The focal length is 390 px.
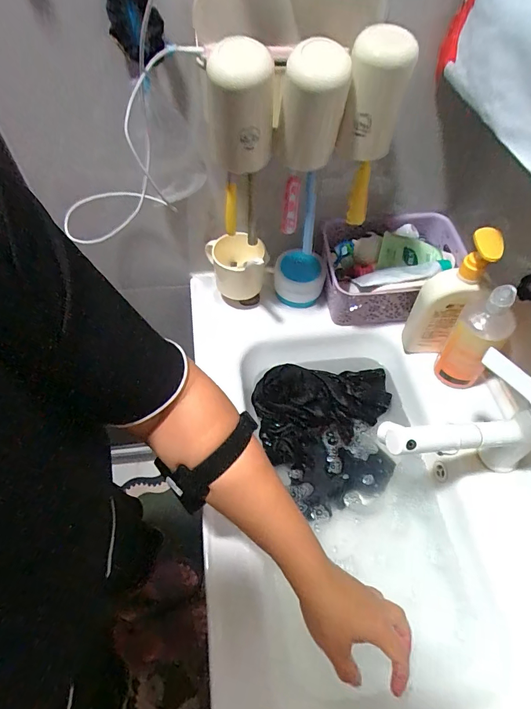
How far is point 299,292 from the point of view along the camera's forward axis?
69.2 centimetres

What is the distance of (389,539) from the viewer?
22.55 inches

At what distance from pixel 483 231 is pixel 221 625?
0.570 metres

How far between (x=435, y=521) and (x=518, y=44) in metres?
0.569

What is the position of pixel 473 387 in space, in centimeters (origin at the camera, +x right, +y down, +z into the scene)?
(33.8, 5.3, 64.0)

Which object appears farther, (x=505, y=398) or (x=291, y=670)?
(x=505, y=398)

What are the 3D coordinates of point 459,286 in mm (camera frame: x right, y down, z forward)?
(265, -93, 538)

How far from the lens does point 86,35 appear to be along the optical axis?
427mm

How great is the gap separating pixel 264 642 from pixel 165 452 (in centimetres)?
28.8

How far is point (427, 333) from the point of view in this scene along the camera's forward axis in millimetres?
627

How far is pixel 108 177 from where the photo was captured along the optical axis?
0.558 metres

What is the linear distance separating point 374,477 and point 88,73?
65.7cm

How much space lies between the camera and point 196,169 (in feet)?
1.877

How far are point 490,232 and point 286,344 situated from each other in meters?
0.352

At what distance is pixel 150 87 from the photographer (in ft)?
1.505

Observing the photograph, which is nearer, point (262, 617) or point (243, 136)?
point (243, 136)

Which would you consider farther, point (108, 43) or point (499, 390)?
point (499, 390)

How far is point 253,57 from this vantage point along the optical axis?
34.8 cm

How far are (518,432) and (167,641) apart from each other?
1.106 m

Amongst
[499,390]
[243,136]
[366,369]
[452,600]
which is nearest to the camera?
[243,136]

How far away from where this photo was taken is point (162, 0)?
39.4cm

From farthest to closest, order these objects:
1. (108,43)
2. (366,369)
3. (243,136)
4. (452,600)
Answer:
(366,369)
(452,600)
(108,43)
(243,136)

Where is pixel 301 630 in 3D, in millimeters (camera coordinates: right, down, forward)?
(45, 340, 486)
